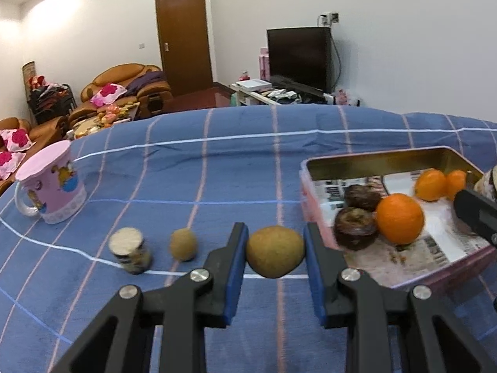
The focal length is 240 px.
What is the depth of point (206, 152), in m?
0.29
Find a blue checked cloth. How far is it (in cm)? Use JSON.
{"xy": [223, 168], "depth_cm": 28.4}
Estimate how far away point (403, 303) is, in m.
0.06
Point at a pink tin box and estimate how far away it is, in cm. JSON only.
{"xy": [383, 165], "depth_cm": 25.1}
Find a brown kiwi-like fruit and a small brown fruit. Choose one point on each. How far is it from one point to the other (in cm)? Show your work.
Brown kiwi-like fruit: pixel (275, 251), depth ≈ 10.0 cm
Small brown fruit: pixel (183, 243), depth ≈ 18.1 cm
Difference across the image ≈ 8.0 cm
Depth difference = 18.1 - 10.0 = 8.1 cm
Distance = √(difference across the image² + depth difference²) = √(8.0² + 8.1²) = 11.4 cm
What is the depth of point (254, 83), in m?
2.11
